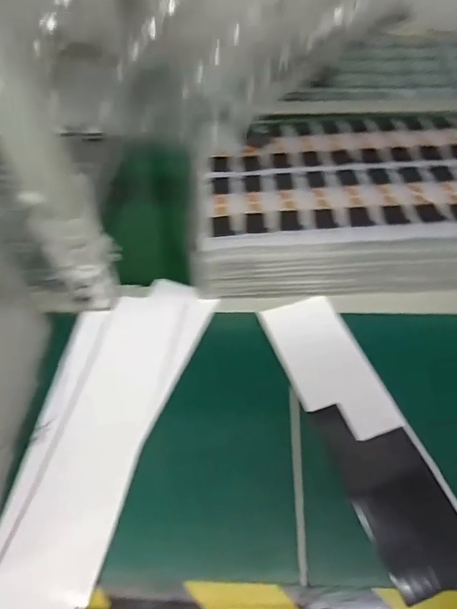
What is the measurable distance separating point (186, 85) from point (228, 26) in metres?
0.090

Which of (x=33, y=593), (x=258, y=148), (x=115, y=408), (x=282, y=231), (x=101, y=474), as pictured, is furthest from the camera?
(x=258, y=148)

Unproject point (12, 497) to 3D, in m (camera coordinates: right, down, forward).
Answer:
(-0.195, 0.174, 0.417)

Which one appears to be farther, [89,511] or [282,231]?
[282,231]

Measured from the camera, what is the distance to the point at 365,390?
1.504ft

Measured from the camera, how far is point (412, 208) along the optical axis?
52.3cm

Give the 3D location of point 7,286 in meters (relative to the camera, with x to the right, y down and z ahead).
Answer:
(-0.226, -0.018, 0.482)

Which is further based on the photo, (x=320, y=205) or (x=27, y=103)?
(x=320, y=205)

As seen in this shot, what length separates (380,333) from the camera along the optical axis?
2.463 ft

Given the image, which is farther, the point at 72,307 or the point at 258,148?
the point at 258,148

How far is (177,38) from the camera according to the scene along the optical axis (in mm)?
621

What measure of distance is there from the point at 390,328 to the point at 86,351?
46.8 centimetres

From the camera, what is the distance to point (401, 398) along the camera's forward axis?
2.363 ft

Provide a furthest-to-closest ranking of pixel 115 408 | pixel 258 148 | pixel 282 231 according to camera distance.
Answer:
pixel 258 148
pixel 282 231
pixel 115 408

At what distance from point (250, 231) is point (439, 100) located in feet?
2.048

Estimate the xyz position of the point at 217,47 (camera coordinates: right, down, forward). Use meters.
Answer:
(-0.015, -0.340, 0.635)

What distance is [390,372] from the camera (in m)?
0.740

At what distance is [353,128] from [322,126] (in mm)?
42

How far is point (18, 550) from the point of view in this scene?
1.278 ft

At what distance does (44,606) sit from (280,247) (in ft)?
1.302

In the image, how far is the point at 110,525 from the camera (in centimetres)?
39.6

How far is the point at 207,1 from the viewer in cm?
60.2

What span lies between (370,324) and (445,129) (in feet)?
1.000
